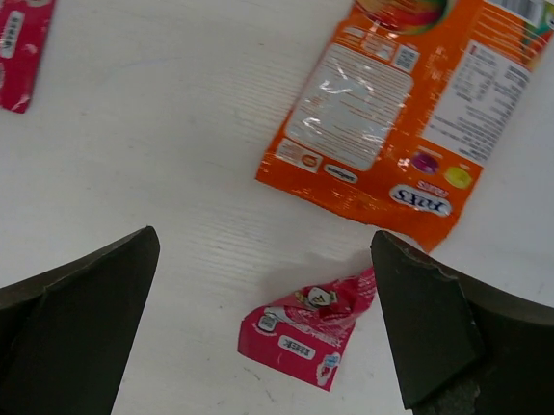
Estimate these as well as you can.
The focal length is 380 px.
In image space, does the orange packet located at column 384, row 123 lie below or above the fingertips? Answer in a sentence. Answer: The orange packet located at column 384, row 123 appears above the fingertips in the photo.
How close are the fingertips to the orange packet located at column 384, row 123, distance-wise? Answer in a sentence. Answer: It's 11.8 centimetres.
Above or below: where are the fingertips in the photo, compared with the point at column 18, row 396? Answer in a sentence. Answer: The fingertips appear above the point at column 18, row 396 in the photo.
